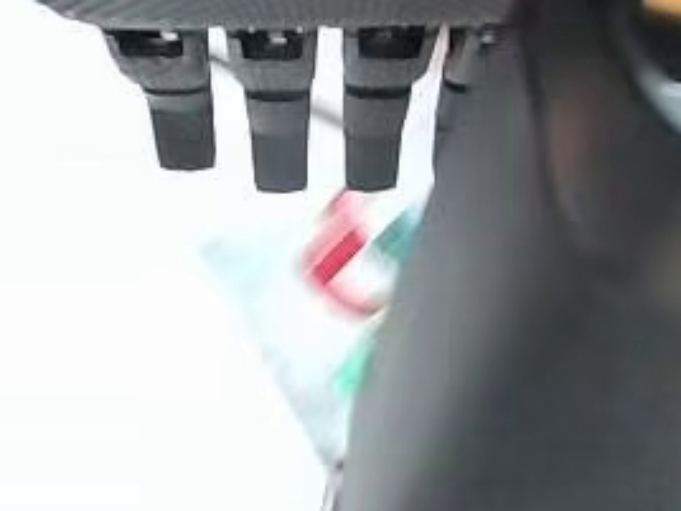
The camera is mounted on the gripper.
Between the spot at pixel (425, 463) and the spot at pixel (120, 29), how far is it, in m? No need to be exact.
0.07
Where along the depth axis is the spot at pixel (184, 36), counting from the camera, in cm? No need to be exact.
11
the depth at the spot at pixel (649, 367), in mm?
69
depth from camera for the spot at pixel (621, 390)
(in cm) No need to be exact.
7
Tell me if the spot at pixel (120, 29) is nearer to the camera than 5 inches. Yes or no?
Yes.
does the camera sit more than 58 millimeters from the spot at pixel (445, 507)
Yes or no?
Yes.
